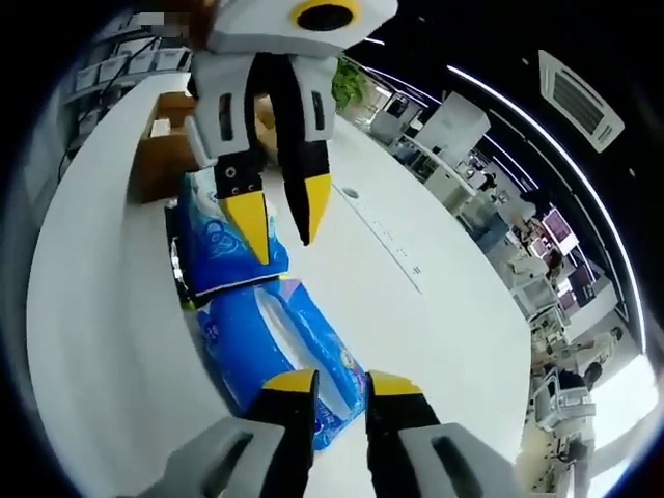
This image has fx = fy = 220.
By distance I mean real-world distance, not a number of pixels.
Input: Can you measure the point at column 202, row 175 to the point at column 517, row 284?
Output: ~2.385 metres
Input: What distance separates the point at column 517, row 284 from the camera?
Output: It's roughly 1.640 metres from the lens.
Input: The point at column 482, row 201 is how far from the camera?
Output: I'd estimate 2.224 metres.
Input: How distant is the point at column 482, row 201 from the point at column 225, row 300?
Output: I get 2.912 metres.
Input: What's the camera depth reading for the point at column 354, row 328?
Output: The camera is 0.245 metres from the point at column 354, row 328.
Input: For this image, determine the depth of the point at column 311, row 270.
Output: 0.266 metres or so.
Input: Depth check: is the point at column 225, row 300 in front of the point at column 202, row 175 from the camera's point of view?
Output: Yes.
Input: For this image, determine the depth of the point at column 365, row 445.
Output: I'd estimate 0.159 metres.
